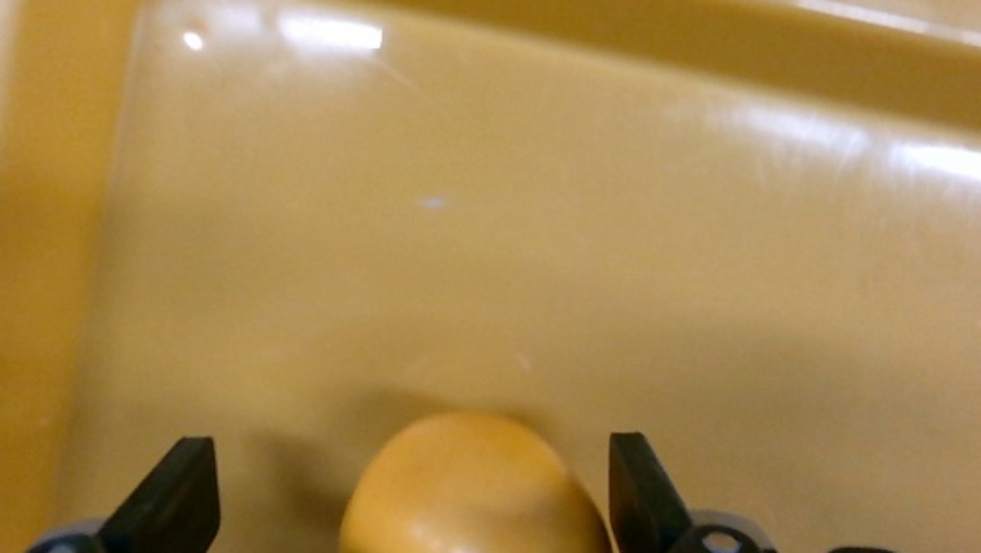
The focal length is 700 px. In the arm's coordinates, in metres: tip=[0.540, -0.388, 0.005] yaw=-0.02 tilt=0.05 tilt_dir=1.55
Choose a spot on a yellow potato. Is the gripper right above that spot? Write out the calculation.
Yellow potato: at (472, 528)
Where the gripper would land: (415, 482)
Offset right in the image ≈ 0.013 m
Offset up in the image ≈ 0.005 m, after correcting for the viewing angle (in raw pixels, the point is below the landing spot)
Image right, in the arm's axes = (cos(yaw), sin(yaw)) = (cos(-0.02), sin(-0.02)) = (1.000, -0.020)
Image up, in the arm's axes = (-sin(yaw), cos(yaw)) = (0.020, 1.000)
Move = offset right × image right + offset up × image up = 0.013 × (1.000, -0.020) + 0.005 × (0.020, 1.000) = (0.013, 0.005) m
Goal = tip + move = (0.540, -0.388) + (0.013, 0.005) = (0.553, -0.383) m
Length of the move = √(0.013² + 0.005²) = 0.014 m
Lined up (within 0.02 m)? 0.014 < 0.02, so yes
